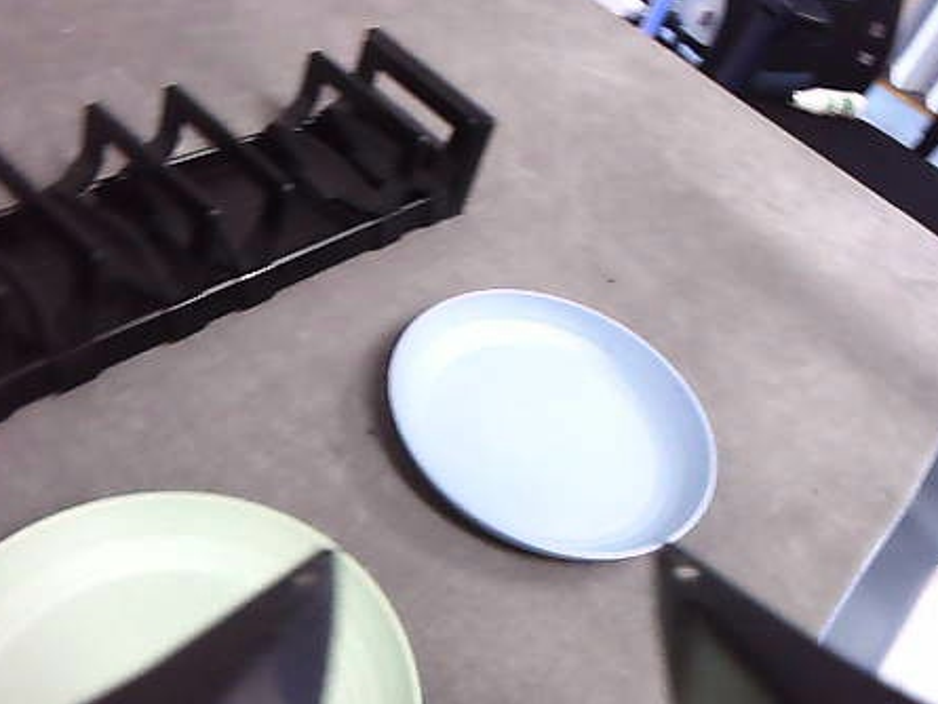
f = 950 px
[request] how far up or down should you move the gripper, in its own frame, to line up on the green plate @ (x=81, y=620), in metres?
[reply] 0.165 m down
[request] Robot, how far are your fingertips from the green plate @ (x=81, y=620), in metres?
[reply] 0.335 m
